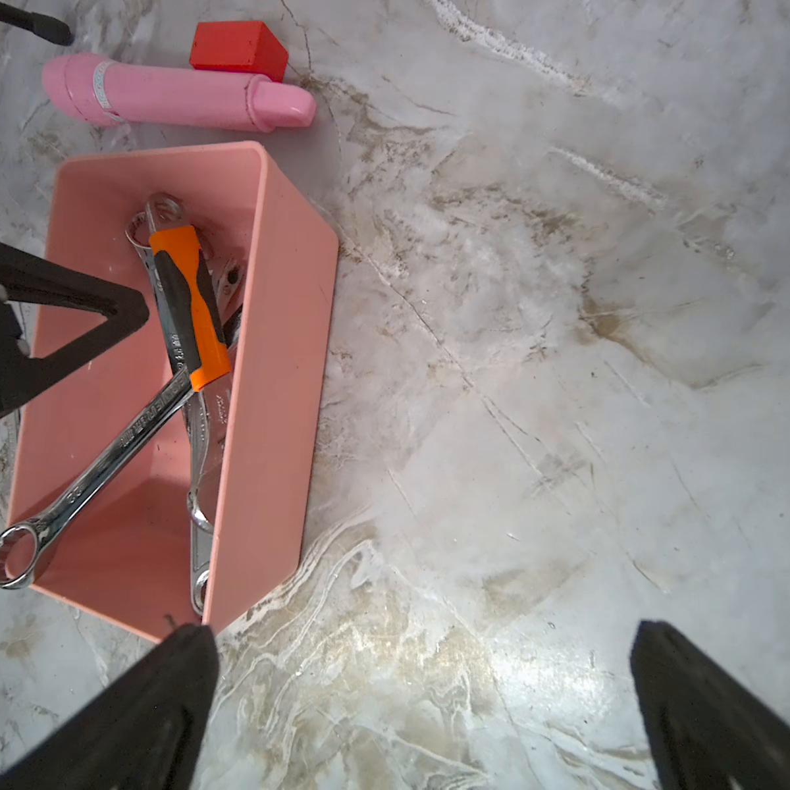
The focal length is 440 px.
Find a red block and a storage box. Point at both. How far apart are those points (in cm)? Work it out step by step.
Red block: pixel (232, 45), depth ≈ 29.4 cm
Storage box: pixel (117, 571), depth ≈ 27.1 cm
Difference across the image ≈ 32.3 cm
Depth difference = 29.4 - 27.1 = 2.3 cm
Distance = sqrt(difference across the image^2 + depth difference^2) = sqrt(32.3^2 + 2.3^2) = 32.4 cm
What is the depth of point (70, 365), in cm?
19.0
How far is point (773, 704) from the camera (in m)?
0.201
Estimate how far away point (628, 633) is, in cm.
22.3
